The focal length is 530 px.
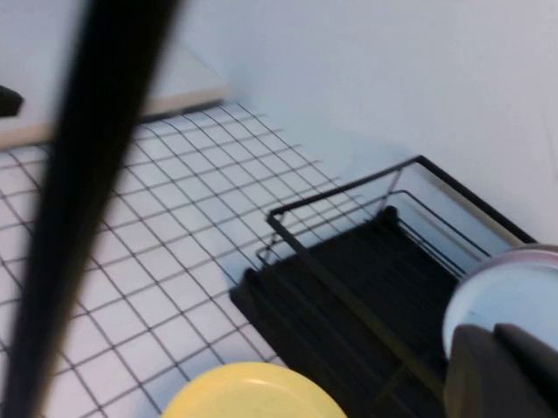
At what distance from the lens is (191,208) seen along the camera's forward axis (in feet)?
2.244

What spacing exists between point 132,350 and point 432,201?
453mm

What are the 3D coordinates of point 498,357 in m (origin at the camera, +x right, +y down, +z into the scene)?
(0.039, 0.027, 0.096)

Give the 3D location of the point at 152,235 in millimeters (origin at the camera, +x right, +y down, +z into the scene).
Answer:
(-149, 31, 628)

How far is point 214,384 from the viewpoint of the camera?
18.71 inches

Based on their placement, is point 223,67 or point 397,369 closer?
point 397,369

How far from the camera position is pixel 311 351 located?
1.777 feet

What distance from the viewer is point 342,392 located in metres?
0.526

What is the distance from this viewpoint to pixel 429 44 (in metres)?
0.672

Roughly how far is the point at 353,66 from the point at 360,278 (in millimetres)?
305

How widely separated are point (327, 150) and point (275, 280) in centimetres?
30.3

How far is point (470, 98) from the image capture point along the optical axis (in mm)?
657

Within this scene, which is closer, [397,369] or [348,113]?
[397,369]

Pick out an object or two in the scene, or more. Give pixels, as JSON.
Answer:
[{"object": "blurred dark bar", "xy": [95, 175]}, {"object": "rack", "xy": [351, 288]}]

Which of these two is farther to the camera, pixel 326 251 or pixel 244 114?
pixel 244 114

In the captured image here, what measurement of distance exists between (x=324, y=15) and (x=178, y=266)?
42.2 cm

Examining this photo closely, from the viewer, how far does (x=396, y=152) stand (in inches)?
29.72

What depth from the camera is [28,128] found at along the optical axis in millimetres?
676
